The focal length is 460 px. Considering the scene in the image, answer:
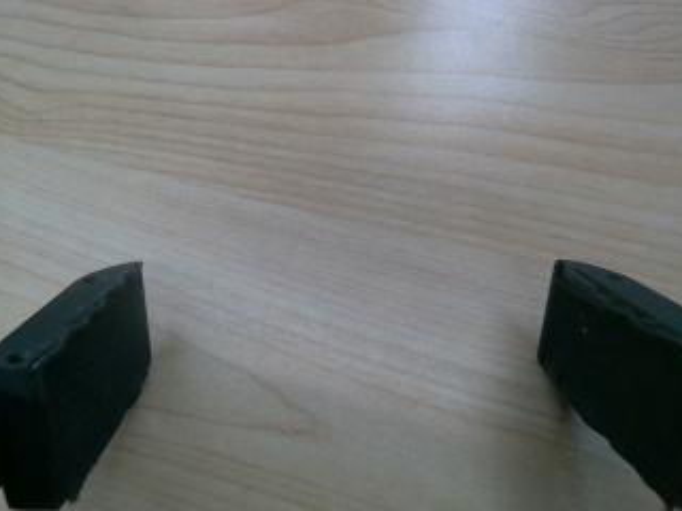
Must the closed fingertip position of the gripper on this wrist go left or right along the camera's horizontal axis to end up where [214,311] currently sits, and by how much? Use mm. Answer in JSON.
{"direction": "left", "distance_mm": 29}

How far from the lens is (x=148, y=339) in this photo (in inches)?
3.75

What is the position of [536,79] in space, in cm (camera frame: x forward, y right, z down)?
(14.4, 5.9, -5.3)

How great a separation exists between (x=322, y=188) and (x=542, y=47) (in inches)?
3.51

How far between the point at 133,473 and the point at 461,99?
12.7 centimetres

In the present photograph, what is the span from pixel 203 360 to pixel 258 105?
76mm

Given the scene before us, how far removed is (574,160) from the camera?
0.13 m

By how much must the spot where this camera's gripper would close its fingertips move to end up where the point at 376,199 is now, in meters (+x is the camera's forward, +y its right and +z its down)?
(0.008, 0.009, -0.021)

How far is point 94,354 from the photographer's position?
0.07 metres

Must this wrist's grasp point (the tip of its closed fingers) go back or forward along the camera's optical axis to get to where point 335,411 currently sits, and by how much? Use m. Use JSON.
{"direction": "back", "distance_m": 0.018}

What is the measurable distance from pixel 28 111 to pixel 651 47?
193 millimetres

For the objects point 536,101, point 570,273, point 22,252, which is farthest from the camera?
point 536,101

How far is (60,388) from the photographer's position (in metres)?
0.06

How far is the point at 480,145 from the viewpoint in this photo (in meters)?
0.13

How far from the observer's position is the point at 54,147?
0.405ft

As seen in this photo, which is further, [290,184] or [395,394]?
[290,184]

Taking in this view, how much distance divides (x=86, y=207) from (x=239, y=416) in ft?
0.22

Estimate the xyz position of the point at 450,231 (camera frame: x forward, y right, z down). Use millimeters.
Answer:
(117, 27, -6)

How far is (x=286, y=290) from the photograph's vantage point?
0.11 metres

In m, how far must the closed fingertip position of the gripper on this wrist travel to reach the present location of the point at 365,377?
0.03

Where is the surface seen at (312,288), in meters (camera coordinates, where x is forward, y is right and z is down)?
(0.107, -0.007, 0.008)

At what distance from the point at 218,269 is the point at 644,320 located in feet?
0.27

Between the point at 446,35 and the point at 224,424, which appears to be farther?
the point at 446,35

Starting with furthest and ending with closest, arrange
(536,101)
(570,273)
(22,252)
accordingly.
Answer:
(536,101) > (22,252) > (570,273)

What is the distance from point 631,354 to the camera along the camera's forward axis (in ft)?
0.23

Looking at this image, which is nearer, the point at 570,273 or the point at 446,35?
the point at 570,273

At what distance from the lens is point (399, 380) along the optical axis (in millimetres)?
98
